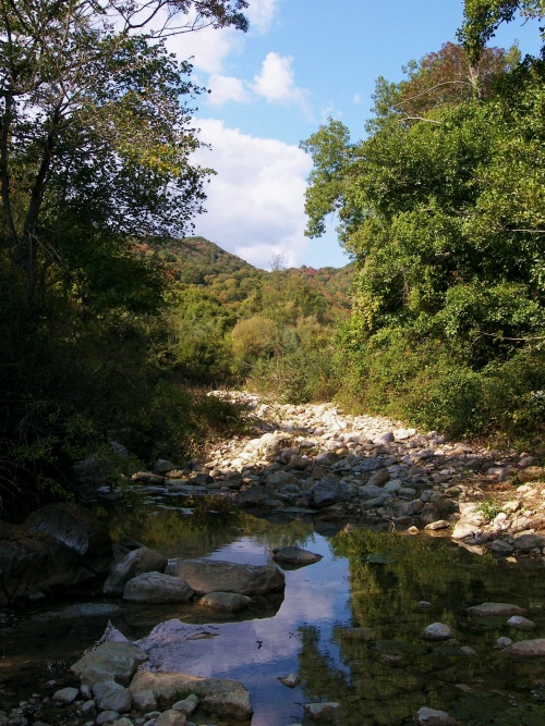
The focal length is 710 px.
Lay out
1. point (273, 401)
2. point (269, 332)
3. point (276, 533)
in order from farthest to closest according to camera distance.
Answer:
point (269, 332) > point (273, 401) > point (276, 533)

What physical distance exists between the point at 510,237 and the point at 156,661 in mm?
10894

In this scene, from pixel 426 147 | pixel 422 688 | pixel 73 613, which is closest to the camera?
pixel 422 688

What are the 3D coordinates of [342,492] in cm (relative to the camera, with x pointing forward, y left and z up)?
(1157, -115, -212)

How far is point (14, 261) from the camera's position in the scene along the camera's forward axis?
9.86m

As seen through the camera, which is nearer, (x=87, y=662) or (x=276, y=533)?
(x=87, y=662)

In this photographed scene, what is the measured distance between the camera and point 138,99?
37.0 ft

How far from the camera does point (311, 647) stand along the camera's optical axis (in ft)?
18.2

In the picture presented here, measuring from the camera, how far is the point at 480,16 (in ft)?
34.1

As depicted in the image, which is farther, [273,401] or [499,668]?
[273,401]

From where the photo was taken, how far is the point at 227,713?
437 centimetres

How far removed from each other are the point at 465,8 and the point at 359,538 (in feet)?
25.8

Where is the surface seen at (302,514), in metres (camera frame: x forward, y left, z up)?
(11.16, -0.47, -2.39)

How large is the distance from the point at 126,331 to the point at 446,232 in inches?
274

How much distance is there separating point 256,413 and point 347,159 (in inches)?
398

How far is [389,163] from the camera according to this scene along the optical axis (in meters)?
16.2

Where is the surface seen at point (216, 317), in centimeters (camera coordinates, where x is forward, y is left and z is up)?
(3712, 294, 240)

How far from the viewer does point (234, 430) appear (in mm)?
16781

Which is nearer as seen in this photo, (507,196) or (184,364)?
(507,196)

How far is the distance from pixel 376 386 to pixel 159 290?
6.10 meters

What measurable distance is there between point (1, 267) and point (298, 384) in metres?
14.0

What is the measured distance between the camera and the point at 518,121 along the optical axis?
36.7 ft

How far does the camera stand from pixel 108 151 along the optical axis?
11609 mm
